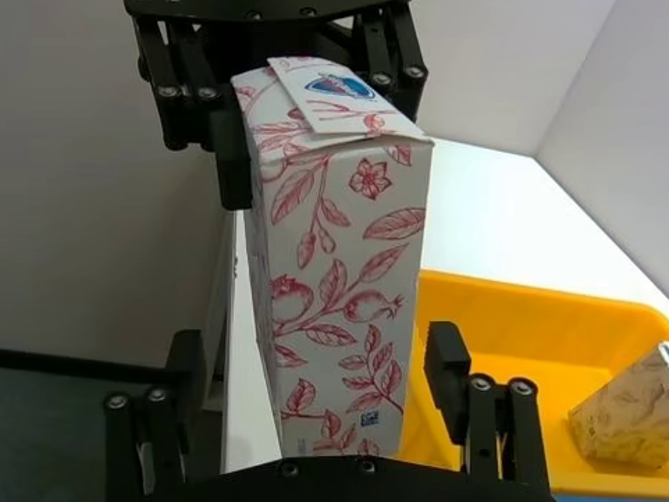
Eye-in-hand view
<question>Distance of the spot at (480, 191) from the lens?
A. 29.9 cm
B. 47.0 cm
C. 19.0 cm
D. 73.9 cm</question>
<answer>D</answer>
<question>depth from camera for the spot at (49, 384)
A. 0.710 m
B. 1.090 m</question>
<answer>B</answer>
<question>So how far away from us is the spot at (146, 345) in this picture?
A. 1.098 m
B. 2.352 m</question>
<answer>A</answer>
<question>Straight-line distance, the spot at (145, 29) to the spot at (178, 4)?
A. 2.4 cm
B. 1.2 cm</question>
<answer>B</answer>
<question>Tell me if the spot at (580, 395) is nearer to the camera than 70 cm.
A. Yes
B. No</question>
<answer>A</answer>
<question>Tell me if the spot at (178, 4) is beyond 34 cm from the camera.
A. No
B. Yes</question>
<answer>A</answer>
